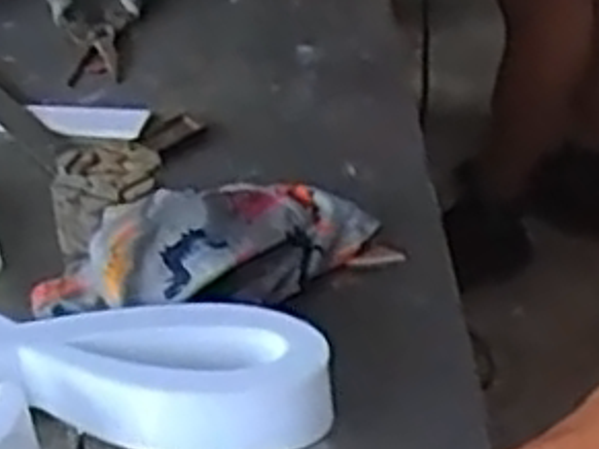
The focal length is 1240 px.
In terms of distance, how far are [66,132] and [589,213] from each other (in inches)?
47.90

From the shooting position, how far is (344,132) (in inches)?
36.22

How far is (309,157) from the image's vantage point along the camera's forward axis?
0.895 metres

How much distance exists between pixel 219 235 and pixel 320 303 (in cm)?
8.3

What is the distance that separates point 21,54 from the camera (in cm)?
100.6

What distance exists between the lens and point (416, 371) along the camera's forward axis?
2.399ft

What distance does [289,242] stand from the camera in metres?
0.768

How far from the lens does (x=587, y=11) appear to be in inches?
63.96

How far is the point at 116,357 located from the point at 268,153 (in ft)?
0.903

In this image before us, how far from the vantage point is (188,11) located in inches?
42.02

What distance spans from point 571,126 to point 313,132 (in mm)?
986

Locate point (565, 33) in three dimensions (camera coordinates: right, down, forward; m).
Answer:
(0.347, -0.250, 1.644)

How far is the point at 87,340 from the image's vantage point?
68.3 centimetres

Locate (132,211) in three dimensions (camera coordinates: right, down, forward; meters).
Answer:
(-0.098, -0.008, 0.728)

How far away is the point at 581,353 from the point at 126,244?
1.061 m

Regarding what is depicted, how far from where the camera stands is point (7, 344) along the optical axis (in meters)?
0.684

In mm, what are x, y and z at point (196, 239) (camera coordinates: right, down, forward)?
(-60, 9, 728)
